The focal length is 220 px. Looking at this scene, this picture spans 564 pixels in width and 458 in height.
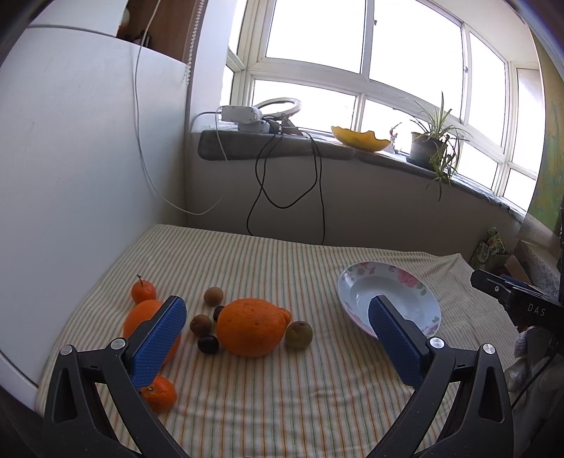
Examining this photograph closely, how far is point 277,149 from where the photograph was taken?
0.525 metres

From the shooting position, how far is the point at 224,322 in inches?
8.00

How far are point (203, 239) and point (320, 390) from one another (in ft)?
1.090

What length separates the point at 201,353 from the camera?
206mm

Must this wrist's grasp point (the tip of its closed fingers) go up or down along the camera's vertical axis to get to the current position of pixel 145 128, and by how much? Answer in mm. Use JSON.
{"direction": "up", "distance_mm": 245}

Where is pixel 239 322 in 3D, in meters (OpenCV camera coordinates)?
(-0.038, 0.086, 0.198)

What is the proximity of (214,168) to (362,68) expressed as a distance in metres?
1.147

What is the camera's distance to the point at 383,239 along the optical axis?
0.647 metres

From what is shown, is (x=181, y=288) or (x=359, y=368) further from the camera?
(x=181, y=288)

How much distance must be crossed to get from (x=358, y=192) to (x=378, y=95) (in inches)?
37.29

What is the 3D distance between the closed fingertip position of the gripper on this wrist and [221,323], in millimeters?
110

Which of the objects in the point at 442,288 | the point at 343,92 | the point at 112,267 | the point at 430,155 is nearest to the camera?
the point at 112,267

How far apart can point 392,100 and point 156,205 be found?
139.9 cm

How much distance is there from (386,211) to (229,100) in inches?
39.50

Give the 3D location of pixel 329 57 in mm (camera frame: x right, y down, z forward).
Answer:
(308, -1053, 944)

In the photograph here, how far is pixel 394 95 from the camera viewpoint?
1018 mm

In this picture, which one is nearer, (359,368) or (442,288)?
(359,368)

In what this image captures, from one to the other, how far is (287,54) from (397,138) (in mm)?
838

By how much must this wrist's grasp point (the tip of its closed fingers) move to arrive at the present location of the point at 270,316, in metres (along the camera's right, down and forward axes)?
(-0.007, 0.048, 0.078)

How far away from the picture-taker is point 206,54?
46.1cm

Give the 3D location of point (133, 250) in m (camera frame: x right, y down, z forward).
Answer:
(-0.270, 0.030, 0.341)

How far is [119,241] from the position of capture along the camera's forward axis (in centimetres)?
32.0

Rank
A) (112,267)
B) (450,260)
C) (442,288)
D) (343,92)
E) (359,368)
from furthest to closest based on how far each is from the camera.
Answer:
1. (343,92)
2. (450,260)
3. (442,288)
4. (112,267)
5. (359,368)

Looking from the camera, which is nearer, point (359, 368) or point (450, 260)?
point (359, 368)

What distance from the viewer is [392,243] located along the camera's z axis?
0.655m

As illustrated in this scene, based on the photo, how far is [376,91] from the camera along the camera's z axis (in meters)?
1.016

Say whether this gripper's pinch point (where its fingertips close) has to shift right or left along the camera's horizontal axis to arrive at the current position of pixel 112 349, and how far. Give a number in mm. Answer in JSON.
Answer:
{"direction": "left", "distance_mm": 62}
